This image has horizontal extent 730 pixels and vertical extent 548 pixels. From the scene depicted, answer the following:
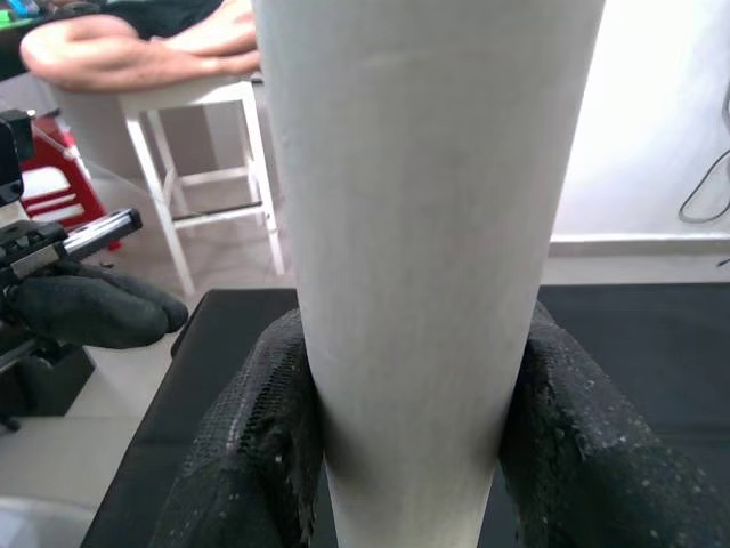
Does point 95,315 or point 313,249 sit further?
point 95,315

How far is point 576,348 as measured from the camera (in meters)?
0.069

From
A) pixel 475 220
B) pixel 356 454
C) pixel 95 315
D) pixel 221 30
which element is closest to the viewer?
pixel 475 220

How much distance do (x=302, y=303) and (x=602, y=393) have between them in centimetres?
4.2

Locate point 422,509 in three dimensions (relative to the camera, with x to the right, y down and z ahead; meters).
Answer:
(0.010, 0.042, 0.079)

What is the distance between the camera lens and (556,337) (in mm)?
71

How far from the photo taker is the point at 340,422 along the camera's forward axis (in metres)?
0.070

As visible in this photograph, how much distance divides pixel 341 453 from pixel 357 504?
0.046 feet

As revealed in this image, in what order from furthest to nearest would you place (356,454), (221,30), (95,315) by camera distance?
(221,30)
(95,315)
(356,454)

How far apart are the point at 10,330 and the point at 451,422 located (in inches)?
9.50

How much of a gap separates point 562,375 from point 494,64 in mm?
42

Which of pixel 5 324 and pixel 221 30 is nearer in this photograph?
pixel 5 324

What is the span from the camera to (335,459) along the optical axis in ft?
0.257

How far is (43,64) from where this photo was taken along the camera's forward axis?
0.951 metres

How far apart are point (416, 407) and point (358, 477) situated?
0.023 meters

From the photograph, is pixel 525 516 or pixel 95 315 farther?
pixel 95 315

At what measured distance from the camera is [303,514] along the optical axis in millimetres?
65

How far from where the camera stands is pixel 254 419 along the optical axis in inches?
2.41

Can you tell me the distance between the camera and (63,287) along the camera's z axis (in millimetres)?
204

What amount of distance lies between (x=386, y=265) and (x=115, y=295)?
0.194m

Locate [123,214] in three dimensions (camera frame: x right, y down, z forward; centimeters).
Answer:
(-14.6, -3.3, 27.7)

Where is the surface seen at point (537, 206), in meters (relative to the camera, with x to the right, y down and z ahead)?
(0.020, -0.007, 0.054)

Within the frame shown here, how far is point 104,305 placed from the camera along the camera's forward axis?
7.67 inches
